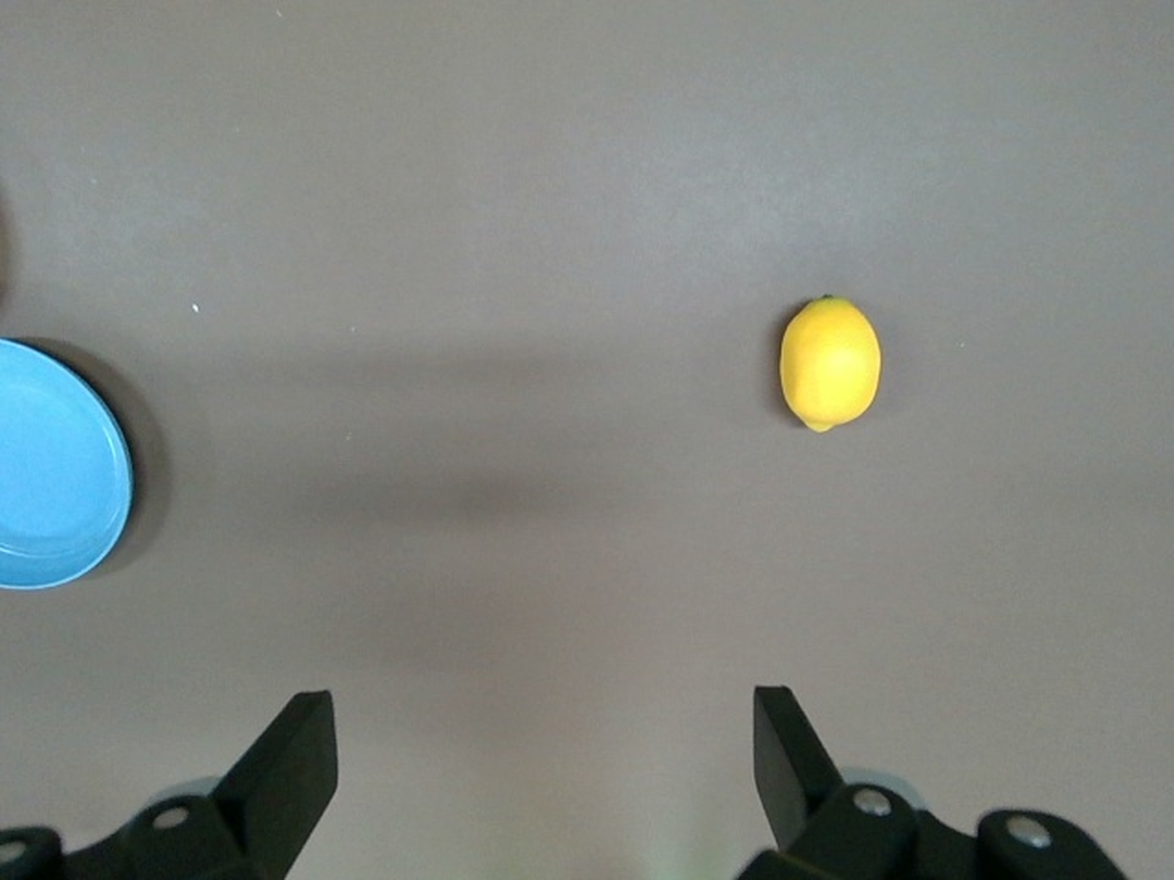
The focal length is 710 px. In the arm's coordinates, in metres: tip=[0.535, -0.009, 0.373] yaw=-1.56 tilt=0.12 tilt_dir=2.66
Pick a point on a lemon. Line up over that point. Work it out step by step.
Lemon: pixel (830, 365)
Where the gripper would land: (600, 412)
Offset right in the picture: about 0.152 m
Offset up in the picture: about 0.039 m
Picture right, in the arm's axes = (cos(yaw), sin(yaw)) = (cos(-1.56), sin(-1.56)) = (0.011, -1.000)
Picture up, in the arm's axes = (-sin(yaw), cos(yaw)) = (1.000, 0.011)
Move = offset right * picture right + offset up * picture up = 0.152 * (0.011, -1.000) + 0.039 * (1.000, 0.011) = (0.041, -0.152) m
Goal = tip + move = (0.535, -0.009) + (0.041, -0.152) = (0.576, -0.161) m
Length of the move = sqrt(0.041^2 + (-0.152)^2) = 0.157 m
Lined up before moving (within 0.02 m)? 0.157 >= 0.02, so no
